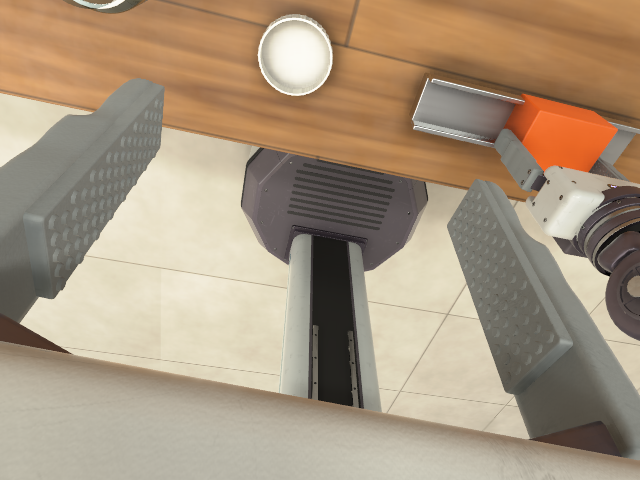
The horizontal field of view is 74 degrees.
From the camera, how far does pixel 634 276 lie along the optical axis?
0.980 ft

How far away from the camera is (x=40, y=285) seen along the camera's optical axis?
0.085m

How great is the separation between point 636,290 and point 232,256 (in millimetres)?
1441

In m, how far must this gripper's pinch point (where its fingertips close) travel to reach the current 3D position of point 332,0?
0.348

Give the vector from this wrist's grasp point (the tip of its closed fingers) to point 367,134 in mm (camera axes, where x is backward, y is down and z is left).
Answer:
(-363, -100, -57)

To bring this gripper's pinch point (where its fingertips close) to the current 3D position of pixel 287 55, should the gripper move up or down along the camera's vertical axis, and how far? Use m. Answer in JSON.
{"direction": "up", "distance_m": 0.170}

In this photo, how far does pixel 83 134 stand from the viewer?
0.095 meters

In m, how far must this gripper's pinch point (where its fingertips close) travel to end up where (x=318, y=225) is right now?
1.075

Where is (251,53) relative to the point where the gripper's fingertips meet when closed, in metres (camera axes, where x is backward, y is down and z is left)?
(-0.306, -0.172, 0.073)

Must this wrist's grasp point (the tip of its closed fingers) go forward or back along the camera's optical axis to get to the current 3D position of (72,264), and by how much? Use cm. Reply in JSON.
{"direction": "back", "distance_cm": 5.3}

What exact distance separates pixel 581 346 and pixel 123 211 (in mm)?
1588

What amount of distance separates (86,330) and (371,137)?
1.830 m

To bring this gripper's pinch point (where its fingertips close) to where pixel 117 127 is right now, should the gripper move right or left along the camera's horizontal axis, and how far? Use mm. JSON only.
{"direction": "left", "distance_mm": 50}

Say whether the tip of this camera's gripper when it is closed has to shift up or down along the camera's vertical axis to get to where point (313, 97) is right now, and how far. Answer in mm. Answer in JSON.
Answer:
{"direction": "up", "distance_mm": 135}

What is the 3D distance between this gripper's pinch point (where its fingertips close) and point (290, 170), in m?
0.982

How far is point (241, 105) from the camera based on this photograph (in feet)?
1.589

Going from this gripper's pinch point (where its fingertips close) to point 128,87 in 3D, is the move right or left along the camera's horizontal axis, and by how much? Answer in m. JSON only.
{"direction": "left", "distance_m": 0.054}

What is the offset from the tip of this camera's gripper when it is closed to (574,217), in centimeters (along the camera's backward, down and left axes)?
(-21.2, 0.7, -21.4)

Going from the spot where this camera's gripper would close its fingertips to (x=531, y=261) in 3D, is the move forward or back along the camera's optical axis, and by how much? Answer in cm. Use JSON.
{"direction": "back", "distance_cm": 3.1}

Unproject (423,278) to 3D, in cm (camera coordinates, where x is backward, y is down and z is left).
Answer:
(-169.5, 15.4, -41.4)
